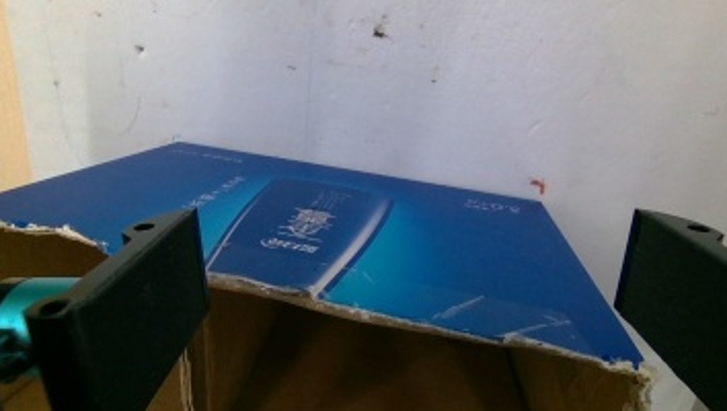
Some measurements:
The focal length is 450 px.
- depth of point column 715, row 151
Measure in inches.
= 10.2
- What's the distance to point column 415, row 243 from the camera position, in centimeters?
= 19.1
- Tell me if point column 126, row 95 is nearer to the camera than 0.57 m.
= yes
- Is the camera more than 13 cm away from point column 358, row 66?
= yes
